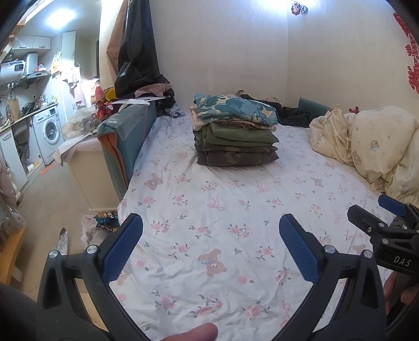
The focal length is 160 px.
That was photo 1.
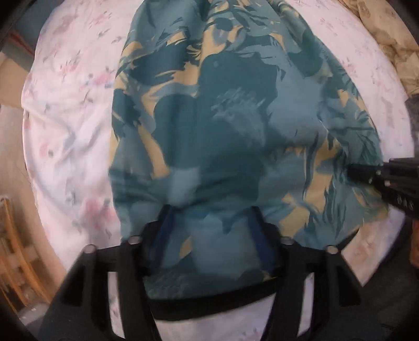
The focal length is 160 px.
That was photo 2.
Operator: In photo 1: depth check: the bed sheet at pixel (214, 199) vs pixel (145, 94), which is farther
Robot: pixel (145, 94)
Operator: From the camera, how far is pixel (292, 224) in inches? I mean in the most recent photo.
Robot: 4.6
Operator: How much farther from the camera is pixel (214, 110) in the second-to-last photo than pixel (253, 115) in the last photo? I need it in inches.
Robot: 16.8
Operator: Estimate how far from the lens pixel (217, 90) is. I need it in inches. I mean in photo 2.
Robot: 4.3
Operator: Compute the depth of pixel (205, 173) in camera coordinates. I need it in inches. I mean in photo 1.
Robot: 22.4
